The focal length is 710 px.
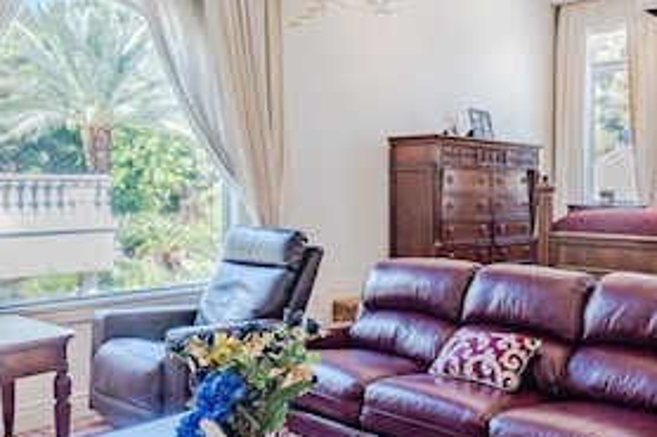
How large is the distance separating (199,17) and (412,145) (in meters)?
1.92

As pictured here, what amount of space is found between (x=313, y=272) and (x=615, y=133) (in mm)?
4570

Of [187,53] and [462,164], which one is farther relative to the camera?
[462,164]

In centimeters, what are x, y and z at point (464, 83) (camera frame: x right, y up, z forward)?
(129, 127, 655)

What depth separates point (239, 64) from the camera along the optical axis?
474cm

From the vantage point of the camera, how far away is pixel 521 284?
3149 millimetres

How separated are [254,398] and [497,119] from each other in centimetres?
544

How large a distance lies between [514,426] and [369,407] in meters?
0.73

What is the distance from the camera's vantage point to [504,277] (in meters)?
3.23

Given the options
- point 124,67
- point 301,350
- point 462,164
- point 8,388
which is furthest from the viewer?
point 462,164

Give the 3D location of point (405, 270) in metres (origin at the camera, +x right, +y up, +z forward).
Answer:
(0.42, -0.27, 3.73)

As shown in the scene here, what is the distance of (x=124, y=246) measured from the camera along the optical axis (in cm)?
465

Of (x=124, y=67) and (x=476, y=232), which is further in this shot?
(x=476, y=232)

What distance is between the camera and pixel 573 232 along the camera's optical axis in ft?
15.9

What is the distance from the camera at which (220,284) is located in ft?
13.8

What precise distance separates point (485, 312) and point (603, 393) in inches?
28.5

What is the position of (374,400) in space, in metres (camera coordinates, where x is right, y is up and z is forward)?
(0.21, -0.75, 3.00)

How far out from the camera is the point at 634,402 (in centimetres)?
252

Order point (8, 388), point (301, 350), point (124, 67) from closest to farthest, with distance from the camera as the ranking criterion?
point (301, 350) < point (8, 388) < point (124, 67)

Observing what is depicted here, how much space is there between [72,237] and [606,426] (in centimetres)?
321

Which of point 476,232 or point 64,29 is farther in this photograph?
point 476,232

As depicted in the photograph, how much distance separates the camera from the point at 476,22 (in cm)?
664

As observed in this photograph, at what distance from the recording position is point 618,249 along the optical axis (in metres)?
4.58
